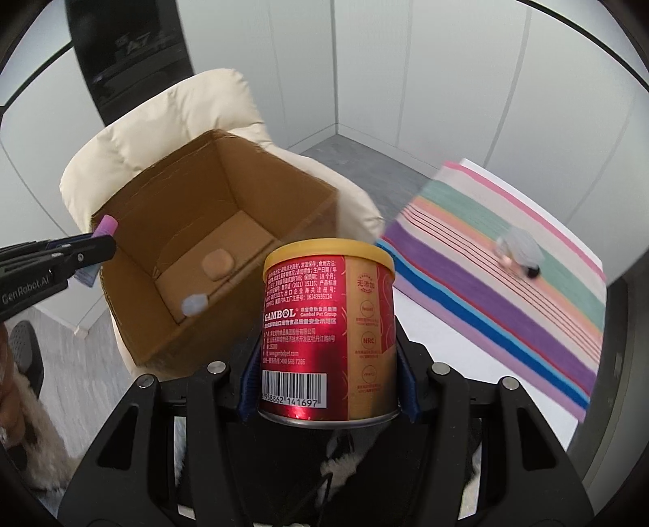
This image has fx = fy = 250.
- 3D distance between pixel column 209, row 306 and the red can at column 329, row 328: 5.9 inches
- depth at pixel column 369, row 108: 44.3 inches
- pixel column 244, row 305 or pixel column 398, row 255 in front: Pixel column 244, row 305
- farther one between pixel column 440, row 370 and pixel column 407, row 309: Pixel column 407, row 309
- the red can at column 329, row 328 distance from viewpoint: 3.1 inches
